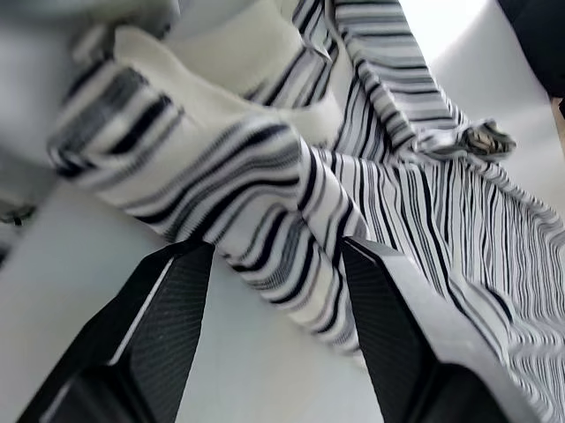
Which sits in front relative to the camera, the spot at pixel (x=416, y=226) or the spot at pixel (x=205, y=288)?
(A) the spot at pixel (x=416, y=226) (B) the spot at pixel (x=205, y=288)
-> B
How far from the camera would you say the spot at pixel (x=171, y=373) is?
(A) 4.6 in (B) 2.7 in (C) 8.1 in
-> B
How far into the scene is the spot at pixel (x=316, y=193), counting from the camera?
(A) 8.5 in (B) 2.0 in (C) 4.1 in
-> C
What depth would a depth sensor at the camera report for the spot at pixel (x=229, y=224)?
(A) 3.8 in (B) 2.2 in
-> A
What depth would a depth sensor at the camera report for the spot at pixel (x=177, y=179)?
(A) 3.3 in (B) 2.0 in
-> A
